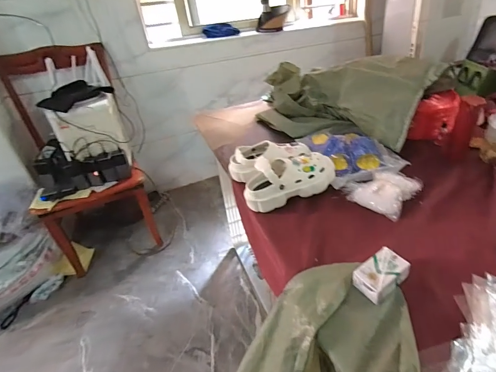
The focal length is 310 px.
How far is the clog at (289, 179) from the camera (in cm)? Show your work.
Opposite edges: (245, 186), (335, 178)
Real span ≈ 26.0 cm
Span in pixels = √((335 - 245)² + (186 - 178)²) = 90 px
Depth = focal length · real span / span in pixels = 310 · 26.0 / 90 = 89.6 cm
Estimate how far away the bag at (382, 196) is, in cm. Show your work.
Opposite edges: (343, 188), (400, 215)
Real span ≈ 17.9 cm
Span in pixels = √((400 - 343)² + (215 - 188)²) = 63 px
Depth = focal length · real span / span in pixels = 310 · 17.9 / 63 = 88.1 cm
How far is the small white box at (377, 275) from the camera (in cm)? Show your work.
Opposite edges: (360, 292), (400, 256)
Real span ≈ 11.5 cm
Span in pixels = √((400 - 360)² + (292 - 256)²) = 54 px
Depth = focal length · real span / span in pixels = 310 · 11.5 / 54 = 66.0 cm
